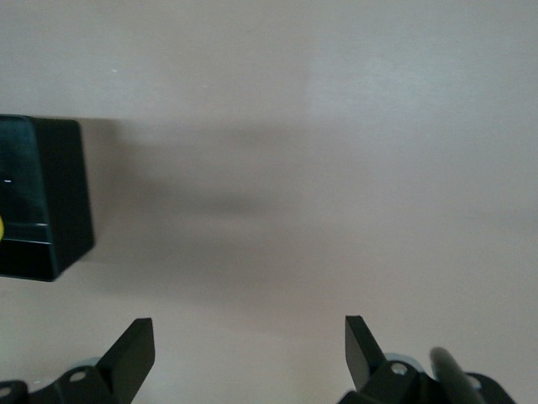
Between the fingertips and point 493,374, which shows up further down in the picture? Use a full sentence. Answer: In the picture, point 493,374 appears further down.
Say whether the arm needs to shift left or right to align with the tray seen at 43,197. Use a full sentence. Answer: To line up with the tray seen at 43,197, the gripper must shift left.
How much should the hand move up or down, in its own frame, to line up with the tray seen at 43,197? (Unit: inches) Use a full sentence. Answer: The up/down move of the end effector in its own frame that lines it up with the tray seen at 43,197 is 1.4 in up.
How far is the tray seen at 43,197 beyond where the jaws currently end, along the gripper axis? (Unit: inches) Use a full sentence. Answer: Only counting the approach direction, the tray seen at 43,197 is forward of the fingertip plane by 11.0 in.
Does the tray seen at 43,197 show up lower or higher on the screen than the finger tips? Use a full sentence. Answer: The tray seen at 43,197 is higher in the 2D image.
